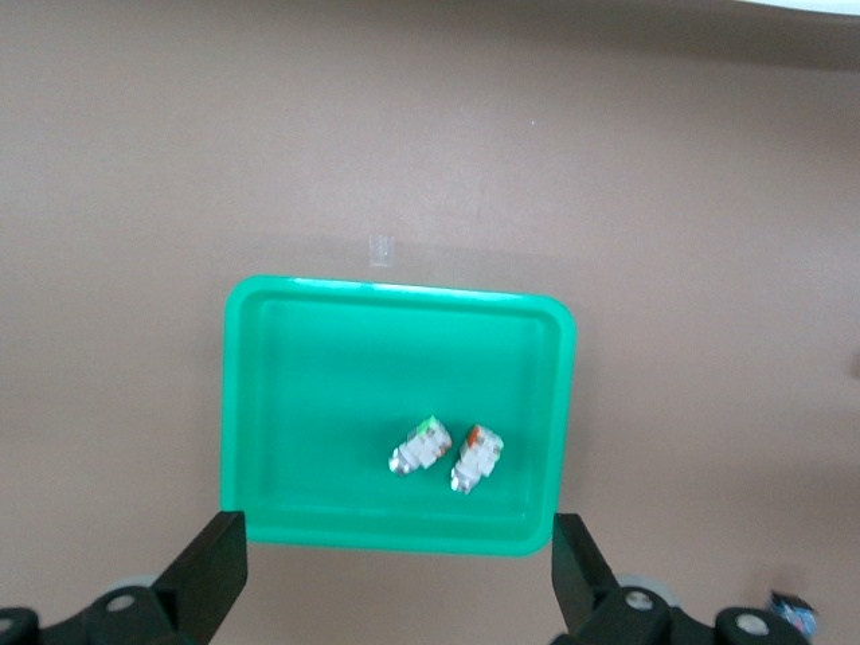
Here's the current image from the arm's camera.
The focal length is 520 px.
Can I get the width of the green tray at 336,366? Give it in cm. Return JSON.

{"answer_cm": 33.8}

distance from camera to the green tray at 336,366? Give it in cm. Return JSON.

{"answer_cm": 53.1}

